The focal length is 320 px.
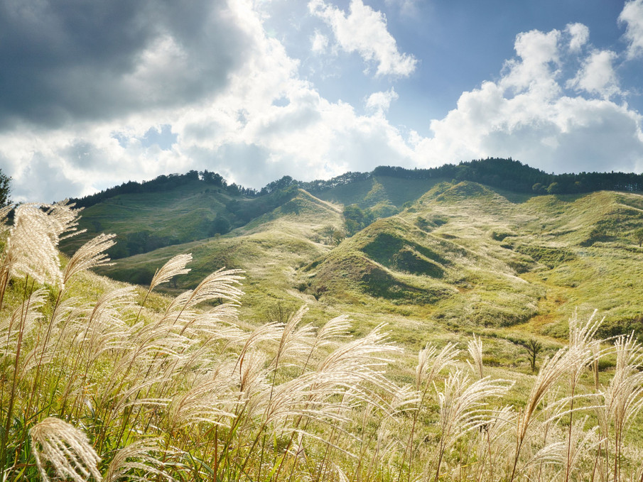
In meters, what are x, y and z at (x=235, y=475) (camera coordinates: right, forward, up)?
(-0.74, 2.76, -2.03)

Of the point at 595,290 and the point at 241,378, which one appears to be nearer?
the point at 241,378

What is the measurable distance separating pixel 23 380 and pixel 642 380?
6706 millimetres

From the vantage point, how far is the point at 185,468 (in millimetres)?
2623

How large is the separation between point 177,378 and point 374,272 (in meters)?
69.0

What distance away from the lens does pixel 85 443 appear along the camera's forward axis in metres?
1.35

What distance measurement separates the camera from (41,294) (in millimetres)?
4627

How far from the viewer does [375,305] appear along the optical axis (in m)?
60.1

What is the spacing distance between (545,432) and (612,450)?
11.7 m

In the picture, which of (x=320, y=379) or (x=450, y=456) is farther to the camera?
(x=450, y=456)

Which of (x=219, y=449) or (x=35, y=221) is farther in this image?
(x=219, y=449)

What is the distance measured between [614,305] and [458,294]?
23409 mm

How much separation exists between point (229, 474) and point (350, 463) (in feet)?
12.6

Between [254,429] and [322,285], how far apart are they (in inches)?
2476

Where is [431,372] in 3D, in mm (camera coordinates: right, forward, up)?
(1099, 3128, -1311)

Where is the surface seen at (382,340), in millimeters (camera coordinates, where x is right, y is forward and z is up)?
(609, 3122, -987)

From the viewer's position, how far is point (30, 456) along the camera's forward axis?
2.55 m

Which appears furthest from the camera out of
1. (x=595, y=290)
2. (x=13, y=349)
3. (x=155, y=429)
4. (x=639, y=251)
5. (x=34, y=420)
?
(x=639, y=251)

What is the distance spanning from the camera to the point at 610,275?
6242cm

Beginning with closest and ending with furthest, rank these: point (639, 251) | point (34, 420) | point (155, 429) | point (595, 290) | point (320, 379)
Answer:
1. point (320, 379)
2. point (34, 420)
3. point (155, 429)
4. point (595, 290)
5. point (639, 251)

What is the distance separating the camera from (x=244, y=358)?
9.98 ft

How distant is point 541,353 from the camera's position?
113 ft

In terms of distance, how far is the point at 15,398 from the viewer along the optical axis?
3937mm
